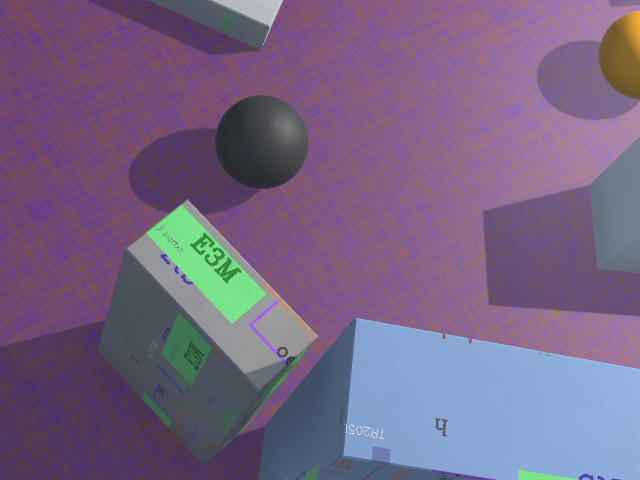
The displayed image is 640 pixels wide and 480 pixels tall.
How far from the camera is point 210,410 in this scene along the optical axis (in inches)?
24.96

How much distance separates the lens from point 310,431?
59.4 cm

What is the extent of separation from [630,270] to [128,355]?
339mm

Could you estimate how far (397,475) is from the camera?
1.776 ft

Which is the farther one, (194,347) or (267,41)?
(267,41)

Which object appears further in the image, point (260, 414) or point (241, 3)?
point (241, 3)

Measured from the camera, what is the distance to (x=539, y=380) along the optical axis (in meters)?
0.556

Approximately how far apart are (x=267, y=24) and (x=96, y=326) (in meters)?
0.219

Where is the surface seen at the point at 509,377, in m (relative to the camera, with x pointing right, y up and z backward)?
(0.083, -0.060, -0.553)

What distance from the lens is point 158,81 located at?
0.793 m

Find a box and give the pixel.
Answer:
[199,331]

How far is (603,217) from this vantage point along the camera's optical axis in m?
0.815

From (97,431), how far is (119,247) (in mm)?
111

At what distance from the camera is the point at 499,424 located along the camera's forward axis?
0.544 meters

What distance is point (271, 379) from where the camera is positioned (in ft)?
1.862

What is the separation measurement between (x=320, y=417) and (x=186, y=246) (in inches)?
3.93

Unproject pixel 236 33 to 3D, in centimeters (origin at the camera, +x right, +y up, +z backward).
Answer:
(-5.4, 13.3, -81.1)

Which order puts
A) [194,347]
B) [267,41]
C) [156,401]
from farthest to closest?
[267,41], [156,401], [194,347]
